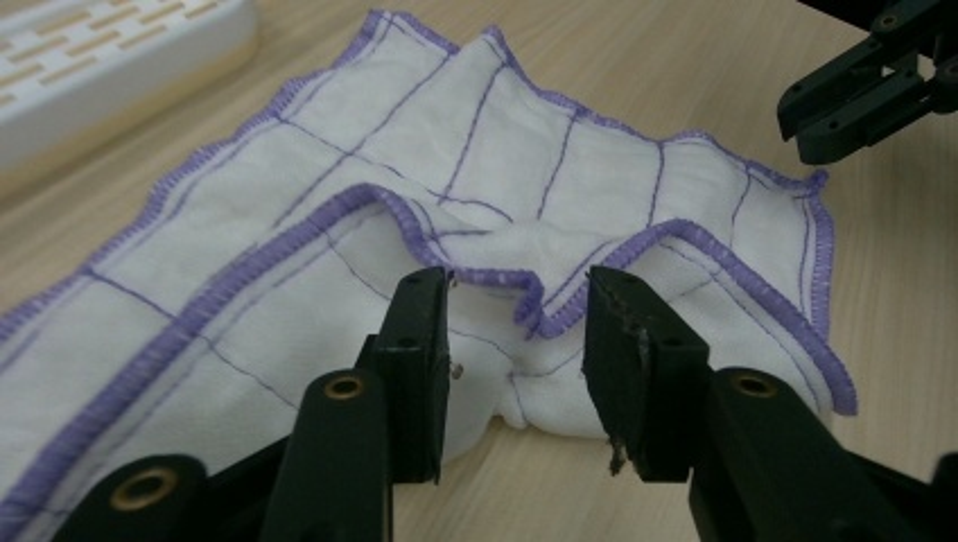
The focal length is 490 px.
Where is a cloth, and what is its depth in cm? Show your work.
Position in the image: (410, 163)
Edges: (26, 303), (823, 179)
Size in pixels = √((823 − 26)² + (303 − 179)²) = 807 px
True size ≈ 32.5 cm
Depth = focal length × true size ÷ size in pixels = 490 × 32.5 ÷ 807 = 19.7 cm
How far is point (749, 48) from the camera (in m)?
0.30
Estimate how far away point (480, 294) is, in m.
0.15
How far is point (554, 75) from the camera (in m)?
0.25
